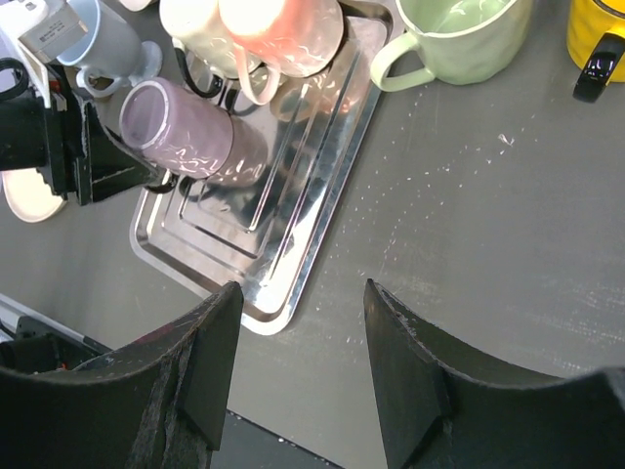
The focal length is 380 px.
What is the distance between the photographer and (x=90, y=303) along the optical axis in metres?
0.530

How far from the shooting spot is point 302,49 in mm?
350

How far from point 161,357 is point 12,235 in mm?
734

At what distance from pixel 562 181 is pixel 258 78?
31.6 centimetres

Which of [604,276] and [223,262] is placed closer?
[604,276]

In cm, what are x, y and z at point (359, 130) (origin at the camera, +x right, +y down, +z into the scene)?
(4.5, -10.1, 36.1)

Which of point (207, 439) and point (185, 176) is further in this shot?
point (185, 176)

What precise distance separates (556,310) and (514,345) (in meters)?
0.040

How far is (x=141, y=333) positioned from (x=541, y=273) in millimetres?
444

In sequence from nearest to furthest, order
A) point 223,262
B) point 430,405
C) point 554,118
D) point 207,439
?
point 430,405 < point 207,439 < point 554,118 < point 223,262

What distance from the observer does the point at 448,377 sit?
0.064 metres

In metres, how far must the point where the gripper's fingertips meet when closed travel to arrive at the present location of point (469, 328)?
0.214

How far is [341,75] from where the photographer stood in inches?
14.93

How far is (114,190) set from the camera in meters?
0.363

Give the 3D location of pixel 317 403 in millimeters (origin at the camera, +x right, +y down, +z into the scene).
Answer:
(5, 158, 364)

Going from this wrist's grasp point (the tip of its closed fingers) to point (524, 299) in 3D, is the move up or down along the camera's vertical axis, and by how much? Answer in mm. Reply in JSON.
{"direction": "down", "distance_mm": 27}

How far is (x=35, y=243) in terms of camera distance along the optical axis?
0.603 m

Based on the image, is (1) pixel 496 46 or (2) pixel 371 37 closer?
(1) pixel 496 46

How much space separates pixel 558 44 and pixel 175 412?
0.362 metres

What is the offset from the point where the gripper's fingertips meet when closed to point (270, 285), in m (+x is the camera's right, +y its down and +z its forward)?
(-0.040, 0.030, 0.249)

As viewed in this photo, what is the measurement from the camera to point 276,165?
40.6 cm

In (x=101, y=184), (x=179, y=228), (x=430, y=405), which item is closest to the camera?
(x=430, y=405)

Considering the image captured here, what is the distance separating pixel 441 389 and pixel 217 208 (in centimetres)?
40.0

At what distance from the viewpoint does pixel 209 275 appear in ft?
1.431

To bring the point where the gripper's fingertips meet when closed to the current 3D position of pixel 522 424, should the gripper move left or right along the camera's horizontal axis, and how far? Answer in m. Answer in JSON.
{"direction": "right", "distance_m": 0.030}

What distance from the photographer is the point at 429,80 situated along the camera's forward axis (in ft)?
1.063

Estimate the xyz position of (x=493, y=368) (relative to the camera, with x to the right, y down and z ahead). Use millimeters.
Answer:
(34, 24, 70)
